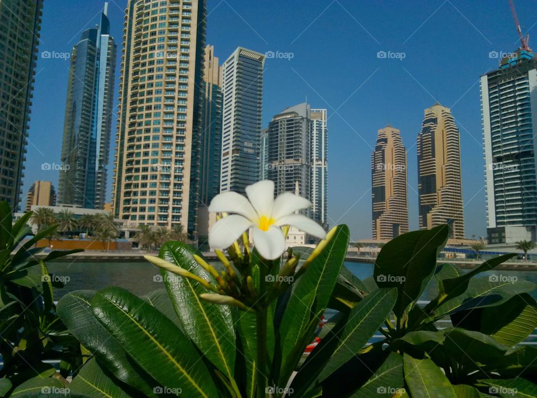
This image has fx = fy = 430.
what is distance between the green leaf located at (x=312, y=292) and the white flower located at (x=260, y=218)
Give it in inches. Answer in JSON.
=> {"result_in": 2.8}
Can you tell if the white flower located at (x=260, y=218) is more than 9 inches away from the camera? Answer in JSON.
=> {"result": true}
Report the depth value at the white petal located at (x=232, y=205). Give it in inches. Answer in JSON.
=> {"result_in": 12.4}
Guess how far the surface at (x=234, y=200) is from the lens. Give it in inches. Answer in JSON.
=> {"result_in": 12.4}
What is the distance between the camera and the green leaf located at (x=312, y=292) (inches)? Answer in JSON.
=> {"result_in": 13.1}
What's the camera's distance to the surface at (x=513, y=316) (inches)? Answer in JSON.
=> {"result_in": 13.5}
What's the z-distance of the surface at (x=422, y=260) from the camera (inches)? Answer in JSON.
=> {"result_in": 13.3}
